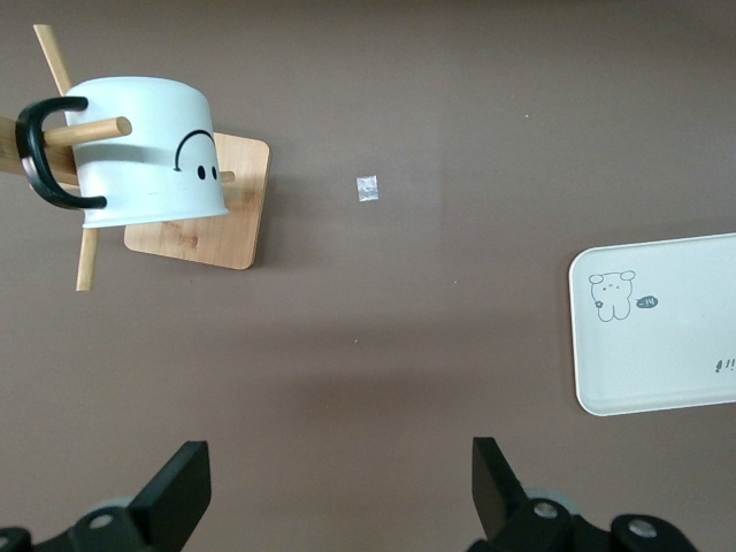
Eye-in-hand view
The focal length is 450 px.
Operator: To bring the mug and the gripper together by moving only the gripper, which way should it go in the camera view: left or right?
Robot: Left.
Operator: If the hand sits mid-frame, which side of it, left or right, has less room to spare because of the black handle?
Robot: Left.
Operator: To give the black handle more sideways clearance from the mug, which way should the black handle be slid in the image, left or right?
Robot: Left.
